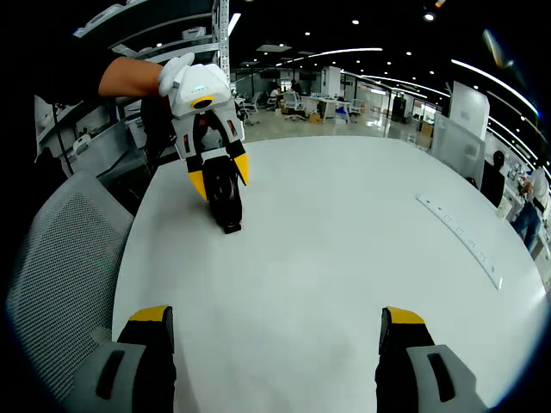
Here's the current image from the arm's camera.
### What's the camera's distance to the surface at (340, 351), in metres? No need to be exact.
0.13 m

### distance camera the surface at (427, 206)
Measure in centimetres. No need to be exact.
28 cm

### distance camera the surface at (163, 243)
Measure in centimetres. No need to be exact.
23 cm

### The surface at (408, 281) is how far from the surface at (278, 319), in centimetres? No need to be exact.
16 cm

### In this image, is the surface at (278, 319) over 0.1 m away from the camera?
yep

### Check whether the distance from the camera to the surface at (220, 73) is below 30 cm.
yep

